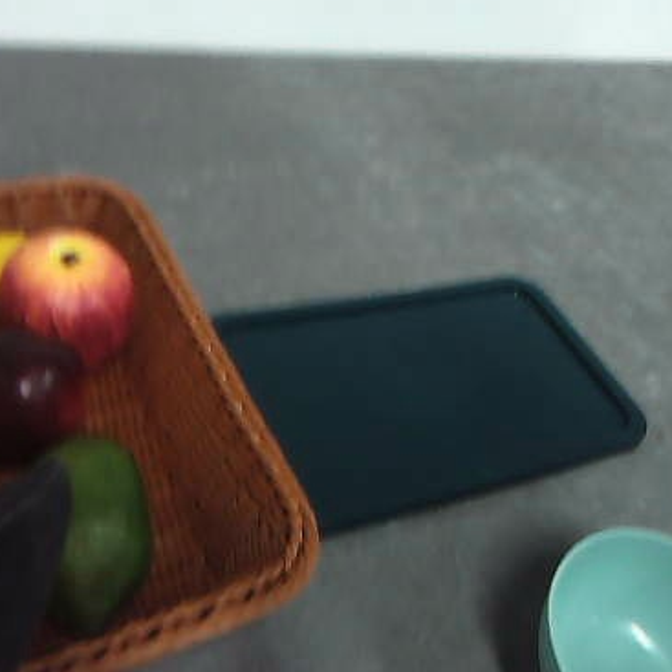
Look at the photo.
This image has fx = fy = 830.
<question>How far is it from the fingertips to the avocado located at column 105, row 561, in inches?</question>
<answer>It's 10.0 inches.</answer>
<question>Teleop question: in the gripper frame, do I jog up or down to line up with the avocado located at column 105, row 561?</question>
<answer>In the tool frame, pointing straight at the avocado located at column 105, row 561 requires the gripper to move down.</answer>
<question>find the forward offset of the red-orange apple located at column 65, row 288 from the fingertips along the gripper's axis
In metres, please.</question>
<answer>The red-orange apple located at column 65, row 288: 0.281 metres.</answer>
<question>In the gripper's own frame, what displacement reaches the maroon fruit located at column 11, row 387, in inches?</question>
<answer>In the end effector's frame, the offset from the fingertips to the maroon fruit located at column 11, row 387 is 6.6 inches left, 4.1 inches down and 9.0 inches forward.</answer>
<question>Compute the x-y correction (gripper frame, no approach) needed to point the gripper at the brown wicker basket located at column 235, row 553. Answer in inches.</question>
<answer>The gripper should go 2.7 inches left and 7.2 inches down.</answer>
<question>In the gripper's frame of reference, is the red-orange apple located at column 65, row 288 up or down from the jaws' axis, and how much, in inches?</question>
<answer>For the arm to point straight at the red-orange apple located at column 65, row 288, its up/down shift in the tool frame is 3.1 inches down.</answer>
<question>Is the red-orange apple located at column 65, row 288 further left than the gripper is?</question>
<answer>yes</answer>
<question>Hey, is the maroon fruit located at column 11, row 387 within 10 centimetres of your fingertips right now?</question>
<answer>no</answer>
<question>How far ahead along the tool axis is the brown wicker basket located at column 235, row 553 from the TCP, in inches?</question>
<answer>About 8.3 inches, forward only.</answer>
